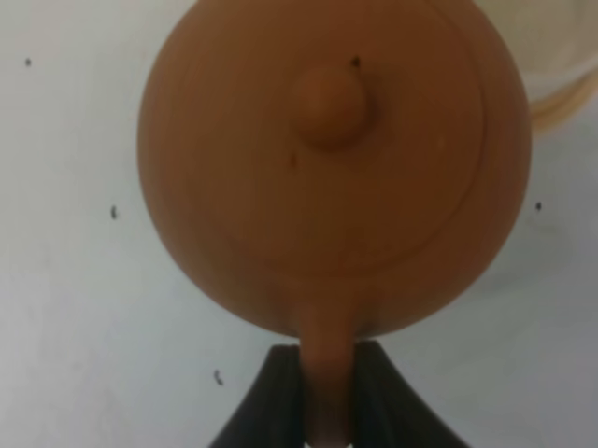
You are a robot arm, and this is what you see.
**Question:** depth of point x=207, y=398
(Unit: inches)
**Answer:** Roughly 7.9 inches.

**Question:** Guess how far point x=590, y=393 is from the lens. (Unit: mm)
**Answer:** Roughly 194 millimeters.

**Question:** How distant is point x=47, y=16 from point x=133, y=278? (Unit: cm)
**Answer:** Roughly 10.0 centimeters.

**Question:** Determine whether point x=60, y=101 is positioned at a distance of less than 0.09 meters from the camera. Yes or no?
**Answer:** No.

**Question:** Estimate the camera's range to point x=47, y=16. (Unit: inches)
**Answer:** Roughly 8.1 inches.

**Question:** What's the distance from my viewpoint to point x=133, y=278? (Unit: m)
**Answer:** Roughly 0.202 meters.

